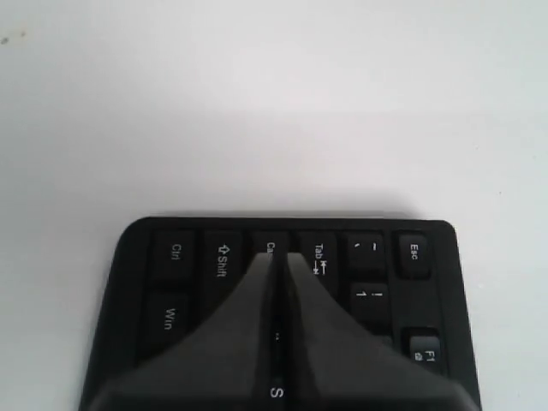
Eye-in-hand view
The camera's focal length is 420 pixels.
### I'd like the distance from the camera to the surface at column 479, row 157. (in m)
0.209

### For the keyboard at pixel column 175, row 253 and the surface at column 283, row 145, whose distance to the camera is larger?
surface at column 283, row 145

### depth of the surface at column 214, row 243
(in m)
0.167

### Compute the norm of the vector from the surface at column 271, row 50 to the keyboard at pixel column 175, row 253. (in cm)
12.2

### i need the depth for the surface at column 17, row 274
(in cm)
17.7

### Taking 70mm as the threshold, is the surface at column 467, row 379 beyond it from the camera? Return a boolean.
true

